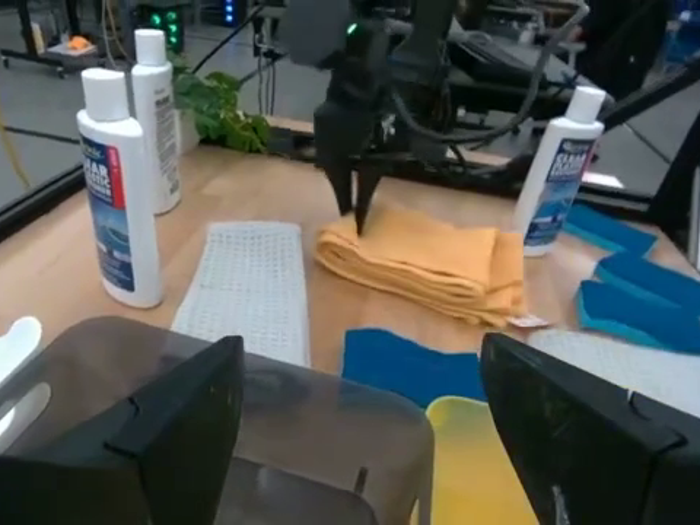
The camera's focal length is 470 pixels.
the cloth at [451, 267] sideways correction (inches; use signs: + is right) = 4.4
gripper approach distance the cloth at [451, 267] (inches) = 12.2
